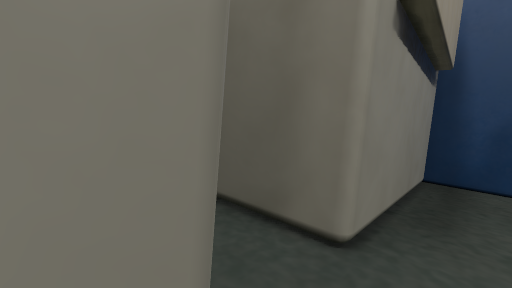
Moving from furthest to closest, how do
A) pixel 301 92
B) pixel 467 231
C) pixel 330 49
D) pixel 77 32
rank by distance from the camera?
pixel 467 231, pixel 301 92, pixel 330 49, pixel 77 32

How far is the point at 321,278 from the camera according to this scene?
63.2 cm

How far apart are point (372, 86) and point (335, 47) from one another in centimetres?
16.7

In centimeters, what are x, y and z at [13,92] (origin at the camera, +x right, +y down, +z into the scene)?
(-10.4, -2.2, 10.8)

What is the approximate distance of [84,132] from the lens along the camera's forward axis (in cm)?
13.0

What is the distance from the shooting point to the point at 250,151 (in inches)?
40.32

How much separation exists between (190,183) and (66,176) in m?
0.07

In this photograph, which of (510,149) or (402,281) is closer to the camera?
(402,281)

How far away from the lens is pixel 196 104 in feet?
0.59

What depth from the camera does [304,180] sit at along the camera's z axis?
0.86 meters

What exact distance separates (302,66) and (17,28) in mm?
830

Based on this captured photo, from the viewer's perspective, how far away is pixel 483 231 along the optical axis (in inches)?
41.68

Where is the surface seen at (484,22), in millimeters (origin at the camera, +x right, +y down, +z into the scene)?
(1652, -879, 1816)

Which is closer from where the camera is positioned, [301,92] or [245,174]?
[301,92]

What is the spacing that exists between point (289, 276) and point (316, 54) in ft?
2.19

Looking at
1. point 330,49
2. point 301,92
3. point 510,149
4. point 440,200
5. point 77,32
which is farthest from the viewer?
point 510,149

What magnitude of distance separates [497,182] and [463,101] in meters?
0.62

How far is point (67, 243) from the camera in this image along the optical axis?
0.425 feet

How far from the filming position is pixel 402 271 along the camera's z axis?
69.6 centimetres

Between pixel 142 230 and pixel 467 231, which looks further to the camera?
pixel 467 231

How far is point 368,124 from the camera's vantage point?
0.79 m

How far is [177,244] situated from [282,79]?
81.4cm

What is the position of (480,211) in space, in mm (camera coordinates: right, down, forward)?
(1214, 365, 1358)
